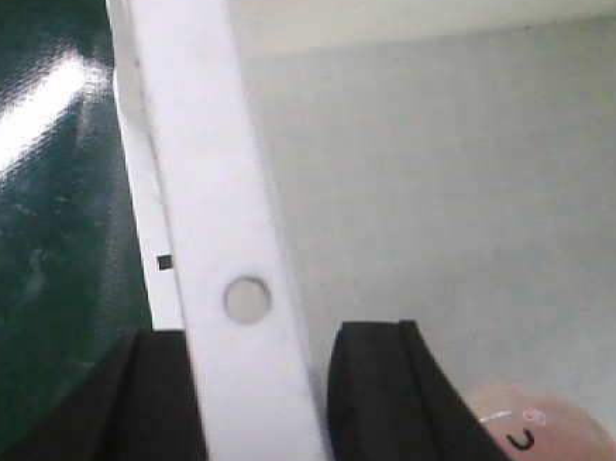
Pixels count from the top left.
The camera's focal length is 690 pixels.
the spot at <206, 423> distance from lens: 9.2 cm
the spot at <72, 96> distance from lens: 44.3 cm
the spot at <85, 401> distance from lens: 8.9 cm
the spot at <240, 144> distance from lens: 10.3 cm
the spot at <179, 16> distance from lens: 10.7 cm
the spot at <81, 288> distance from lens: 40.2 cm
